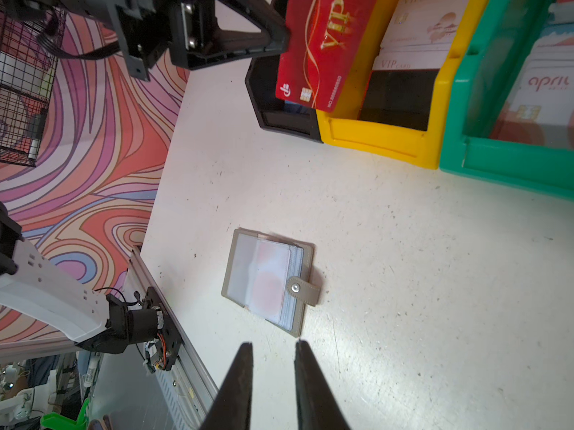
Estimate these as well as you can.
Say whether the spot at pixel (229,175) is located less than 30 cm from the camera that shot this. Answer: No
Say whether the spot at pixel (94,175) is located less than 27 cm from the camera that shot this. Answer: No
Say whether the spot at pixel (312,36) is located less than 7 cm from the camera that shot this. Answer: No
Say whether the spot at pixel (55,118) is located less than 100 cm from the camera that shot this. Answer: Yes
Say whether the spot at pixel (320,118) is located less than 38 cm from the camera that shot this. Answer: Yes
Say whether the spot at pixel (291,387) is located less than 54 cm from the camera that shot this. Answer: Yes
